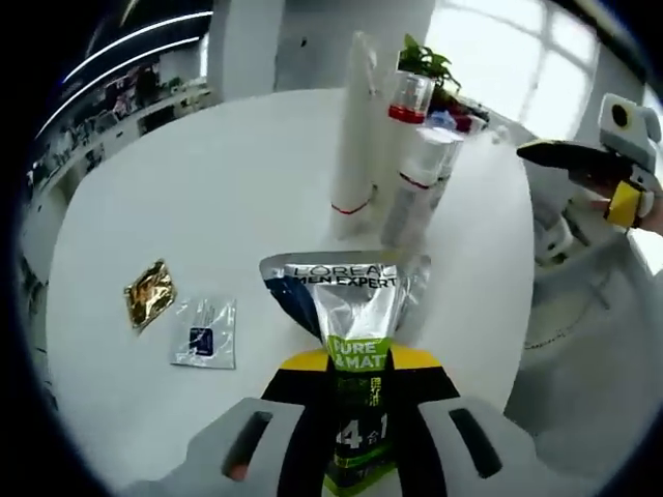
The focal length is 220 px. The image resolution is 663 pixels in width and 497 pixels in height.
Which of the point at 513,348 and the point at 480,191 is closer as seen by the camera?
the point at 513,348

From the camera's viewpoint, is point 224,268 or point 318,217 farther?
point 318,217

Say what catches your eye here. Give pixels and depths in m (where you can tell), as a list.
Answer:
- small clear-capped bottle (411, 192)
- tall white tube (354, 136): 0.147 m
- red collar (406, 115): 0.163 m
- gold sachet (149, 295)
- white table (197, 186): 0.255 m
- clear sachet (204, 333)

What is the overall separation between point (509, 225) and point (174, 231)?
501mm

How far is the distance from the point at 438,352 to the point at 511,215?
0.331m

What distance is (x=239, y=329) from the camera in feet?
0.485

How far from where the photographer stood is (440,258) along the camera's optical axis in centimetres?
23.1

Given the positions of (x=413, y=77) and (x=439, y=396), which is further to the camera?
(x=413, y=77)

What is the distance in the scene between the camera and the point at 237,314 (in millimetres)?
156

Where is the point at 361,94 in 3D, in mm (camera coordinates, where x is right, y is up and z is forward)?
(6, 110, 120)

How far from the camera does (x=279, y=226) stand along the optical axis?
22.4cm

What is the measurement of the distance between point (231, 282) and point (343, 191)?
0.422 ft

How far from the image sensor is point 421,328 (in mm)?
173

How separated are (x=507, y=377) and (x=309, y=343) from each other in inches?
7.29

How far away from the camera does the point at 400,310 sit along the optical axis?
120 mm

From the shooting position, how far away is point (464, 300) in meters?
0.198

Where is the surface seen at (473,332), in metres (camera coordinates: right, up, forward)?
(0.114, -0.073, 0.175)

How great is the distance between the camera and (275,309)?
0.540 ft
